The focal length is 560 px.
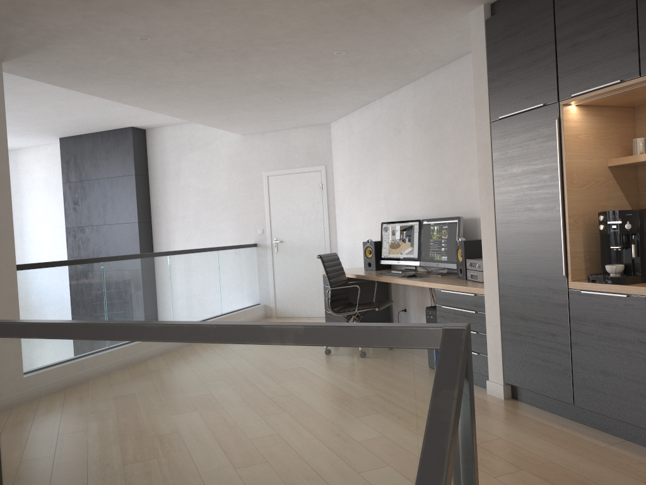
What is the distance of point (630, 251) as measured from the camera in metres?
3.05

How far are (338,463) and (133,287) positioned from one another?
488 centimetres

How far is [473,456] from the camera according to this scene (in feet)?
3.98

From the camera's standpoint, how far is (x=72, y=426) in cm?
169

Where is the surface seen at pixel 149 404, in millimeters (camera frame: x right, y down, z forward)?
(-487, 455, 1574)

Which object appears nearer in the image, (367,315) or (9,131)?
(367,315)

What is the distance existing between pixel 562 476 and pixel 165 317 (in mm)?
4637

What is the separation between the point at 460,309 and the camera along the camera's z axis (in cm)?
424

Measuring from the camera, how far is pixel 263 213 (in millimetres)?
8162

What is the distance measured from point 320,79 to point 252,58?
0.98 meters

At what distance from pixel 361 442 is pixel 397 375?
7.6 inches

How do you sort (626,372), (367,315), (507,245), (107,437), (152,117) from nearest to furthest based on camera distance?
(107,437)
(626,372)
(507,245)
(367,315)
(152,117)

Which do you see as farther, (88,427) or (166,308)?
(166,308)

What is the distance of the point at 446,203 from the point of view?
533 centimetres

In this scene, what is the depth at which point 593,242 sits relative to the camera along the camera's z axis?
10.9 feet

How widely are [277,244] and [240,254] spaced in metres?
0.59

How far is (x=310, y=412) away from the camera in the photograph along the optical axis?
1.39 metres

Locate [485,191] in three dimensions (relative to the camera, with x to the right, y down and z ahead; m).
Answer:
(1.13, -0.36, 3.90)

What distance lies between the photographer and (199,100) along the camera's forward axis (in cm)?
601

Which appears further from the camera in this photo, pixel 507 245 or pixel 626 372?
pixel 507 245

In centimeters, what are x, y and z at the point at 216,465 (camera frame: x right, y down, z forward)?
(-28, 60, 150)

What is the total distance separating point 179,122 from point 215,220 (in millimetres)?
1591

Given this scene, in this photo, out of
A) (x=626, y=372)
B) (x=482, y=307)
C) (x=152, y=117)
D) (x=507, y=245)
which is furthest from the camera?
(x=152, y=117)
